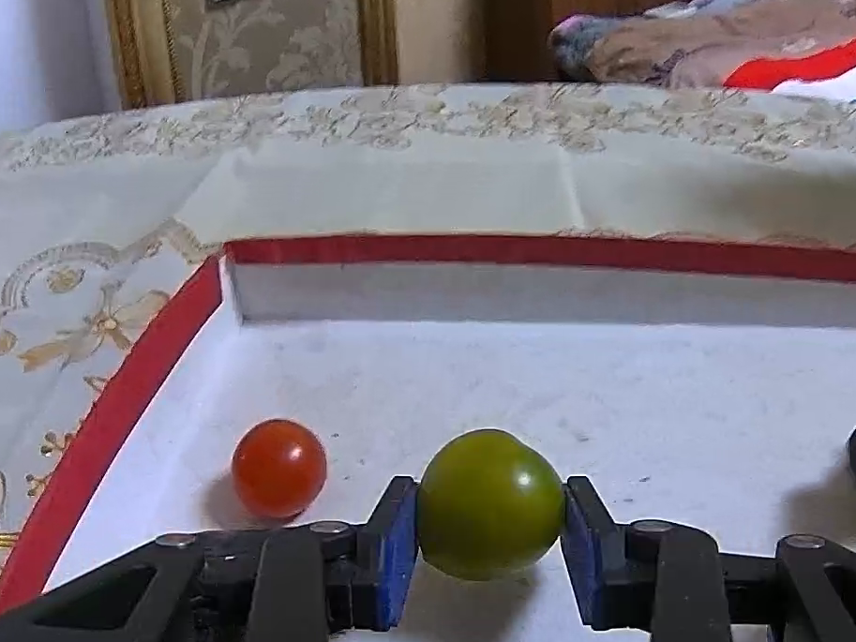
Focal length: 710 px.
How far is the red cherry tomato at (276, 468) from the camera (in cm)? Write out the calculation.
Real span ≈ 2.6 cm
Opposite edges: (244, 436), (311, 503)
Span in the image = √((311 - 244)² + (503 - 436)²) = 95 px
Distance = focal length · real span / span in the image = 710 · 2.6 / 95 = 19.4 cm
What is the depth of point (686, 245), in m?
0.247
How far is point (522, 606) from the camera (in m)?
0.166
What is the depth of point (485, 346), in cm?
25.0
